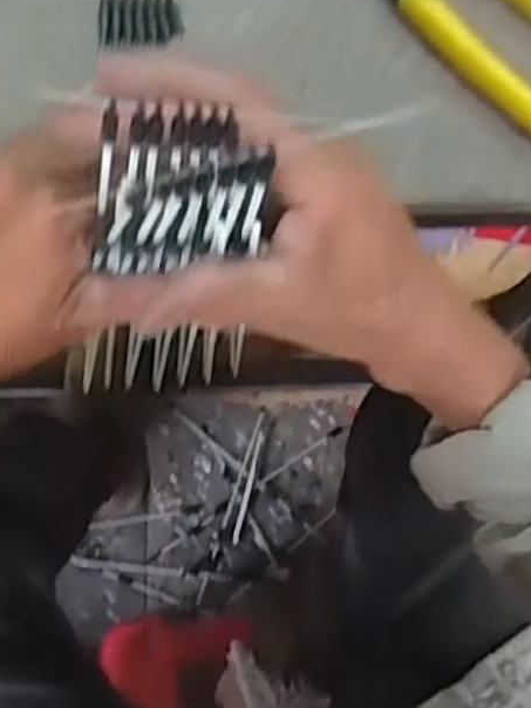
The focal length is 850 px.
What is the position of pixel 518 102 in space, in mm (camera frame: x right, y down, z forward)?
(95, -96, 339)

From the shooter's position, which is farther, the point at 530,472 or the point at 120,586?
the point at 120,586

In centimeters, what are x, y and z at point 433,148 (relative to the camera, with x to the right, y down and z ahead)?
(6.4, -8.0, 34.3)

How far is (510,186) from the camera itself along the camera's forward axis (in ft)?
1.11

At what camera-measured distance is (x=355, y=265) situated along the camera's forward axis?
267 millimetres

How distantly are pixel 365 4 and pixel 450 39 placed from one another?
0.125ft

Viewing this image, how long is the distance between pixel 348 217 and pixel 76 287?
9.8 cm

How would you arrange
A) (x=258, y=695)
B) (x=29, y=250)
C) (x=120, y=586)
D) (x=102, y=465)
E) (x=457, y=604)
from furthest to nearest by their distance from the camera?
(x=120, y=586), (x=102, y=465), (x=258, y=695), (x=457, y=604), (x=29, y=250)

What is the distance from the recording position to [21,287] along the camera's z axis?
28.4 cm

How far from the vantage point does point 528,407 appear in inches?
11.68

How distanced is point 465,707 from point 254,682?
0.20 m

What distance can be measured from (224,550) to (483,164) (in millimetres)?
829

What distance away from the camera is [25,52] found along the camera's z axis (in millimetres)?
336

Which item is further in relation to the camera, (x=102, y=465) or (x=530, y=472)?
(x=102, y=465)

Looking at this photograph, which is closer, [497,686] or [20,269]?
[20,269]

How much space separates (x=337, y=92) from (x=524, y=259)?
82.3 cm

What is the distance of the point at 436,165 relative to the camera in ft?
1.12

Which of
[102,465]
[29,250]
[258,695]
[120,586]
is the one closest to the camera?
[29,250]

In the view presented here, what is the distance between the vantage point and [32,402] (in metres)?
0.76

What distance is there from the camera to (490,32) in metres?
0.36

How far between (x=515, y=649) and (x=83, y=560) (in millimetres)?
713

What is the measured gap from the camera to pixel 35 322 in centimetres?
28.9

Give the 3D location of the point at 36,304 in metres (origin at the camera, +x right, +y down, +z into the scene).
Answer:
(-0.079, -0.017, 0.287)
